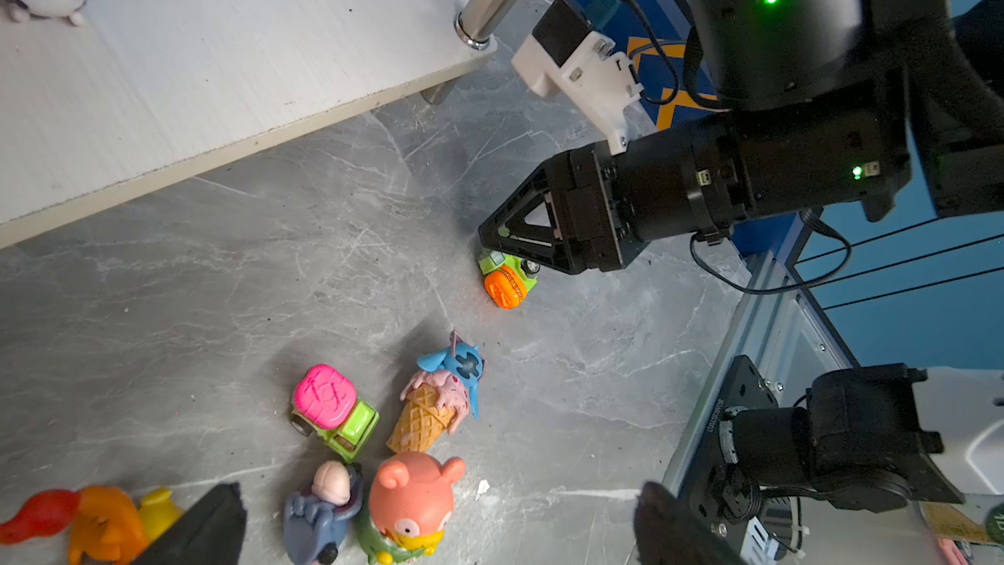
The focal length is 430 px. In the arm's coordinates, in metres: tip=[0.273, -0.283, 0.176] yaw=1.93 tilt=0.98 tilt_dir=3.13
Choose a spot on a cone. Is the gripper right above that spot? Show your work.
Cone: at (439, 399)
Going straight down, the gripper lands at: (286, 487)
Error right in the image ≈ 0.072 m
Error up in the image ≈ 0.041 m
Image right, in the arm's axes = (cos(yaw), sin(yaw)) = (cos(1.93), sin(1.93)) = (-0.352, 0.936)
Image up, in the arm's axes = (-sin(yaw), cos(yaw)) = (-0.936, -0.352)
Move = error right · image right + error up · image up = 0.072 · (-0.352, 0.936) + 0.041 · (-0.936, -0.352) = (-0.064, 0.053) m
New position = tip + move = (0.273, -0.283) + (-0.064, 0.053) = (0.209, -0.230) m
Length of the move = √((-0.064)² + 0.053²) = 0.083 m
Lined up (within 0.02 m)? 0.083 ≥ 0.02, so no
